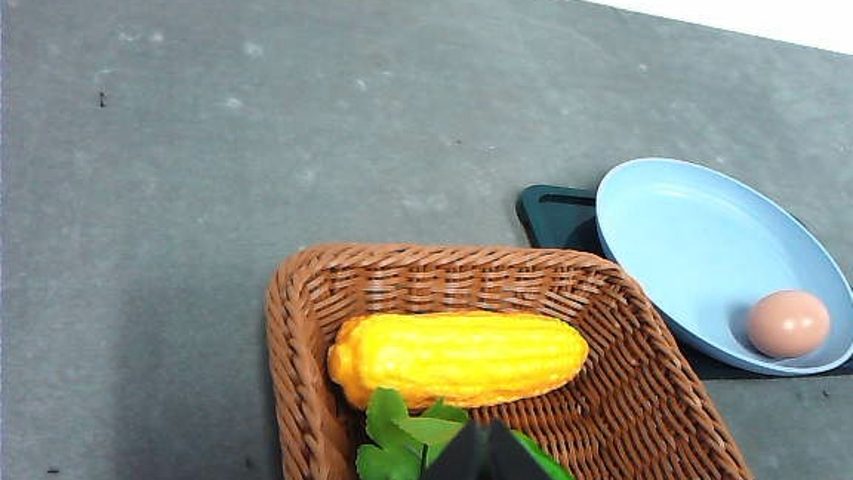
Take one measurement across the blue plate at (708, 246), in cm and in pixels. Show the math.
True size ≈ 20.2 cm
Opposite edges: (623, 164), (828, 369)
Apparent size = √((828 - 623)² + (369 - 164)²) = 290 px
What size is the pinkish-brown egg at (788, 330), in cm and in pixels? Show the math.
True size ≈ 4.5 cm
Opposite edges: (788, 291), (788, 357)
Apparent size = 357 - 291 = 66 px
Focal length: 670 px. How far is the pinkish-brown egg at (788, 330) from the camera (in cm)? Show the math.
Depth = focal length × true size / apparent size = 670 × 4.5 / 66 = 45.7 cm
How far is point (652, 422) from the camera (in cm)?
33.5
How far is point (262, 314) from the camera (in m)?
0.36
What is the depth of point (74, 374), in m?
0.30
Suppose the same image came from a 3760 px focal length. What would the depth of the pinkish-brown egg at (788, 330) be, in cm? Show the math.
Depth = focal length × true size / apparent size = 3760 × 4.5 / 66 = 256.4 cm
